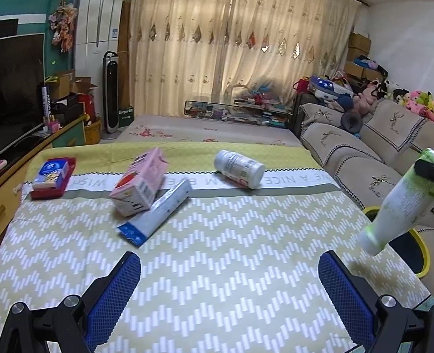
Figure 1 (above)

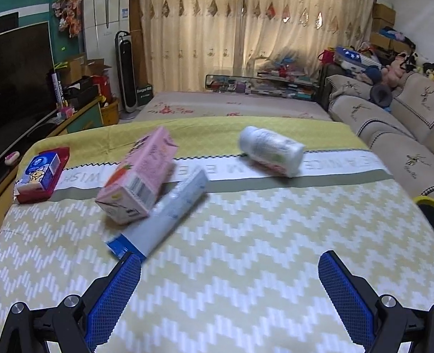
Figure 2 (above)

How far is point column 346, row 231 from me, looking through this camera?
About 0.21 m from the camera.

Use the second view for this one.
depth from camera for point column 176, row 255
Approximately 0.19 m.

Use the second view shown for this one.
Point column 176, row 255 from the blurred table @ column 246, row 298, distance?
I'd say 0.07 m.

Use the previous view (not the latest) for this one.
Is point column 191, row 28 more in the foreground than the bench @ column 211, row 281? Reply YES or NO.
NO

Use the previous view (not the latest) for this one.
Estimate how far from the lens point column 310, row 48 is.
2.32 m from the camera.

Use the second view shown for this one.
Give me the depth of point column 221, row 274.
Maybe 0.17 m.

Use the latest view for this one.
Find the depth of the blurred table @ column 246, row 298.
0.16 m or so.

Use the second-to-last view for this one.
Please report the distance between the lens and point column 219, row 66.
Looks like 2.63 m.

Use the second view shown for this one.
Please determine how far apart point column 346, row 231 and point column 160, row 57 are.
Around 2.80 m, point to point.

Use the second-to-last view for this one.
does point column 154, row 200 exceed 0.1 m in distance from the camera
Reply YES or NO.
YES

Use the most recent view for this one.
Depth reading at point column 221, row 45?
Somewhere near 2.40 m.

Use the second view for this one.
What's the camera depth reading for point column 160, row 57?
It's about 2.38 m away.

